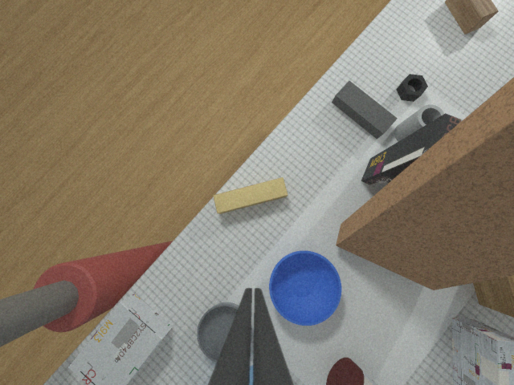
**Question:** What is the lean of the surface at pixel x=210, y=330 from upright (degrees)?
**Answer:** 90°

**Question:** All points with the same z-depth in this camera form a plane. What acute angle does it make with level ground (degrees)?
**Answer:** 7°

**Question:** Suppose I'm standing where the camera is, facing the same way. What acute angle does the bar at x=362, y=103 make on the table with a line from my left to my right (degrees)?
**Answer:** 42°

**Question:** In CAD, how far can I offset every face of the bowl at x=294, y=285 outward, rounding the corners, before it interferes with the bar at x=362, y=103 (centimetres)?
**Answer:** 19.1 cm

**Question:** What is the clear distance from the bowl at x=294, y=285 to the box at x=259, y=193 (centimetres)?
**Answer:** 7.5 cm

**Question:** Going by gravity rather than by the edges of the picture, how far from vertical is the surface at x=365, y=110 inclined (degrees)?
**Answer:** 90°

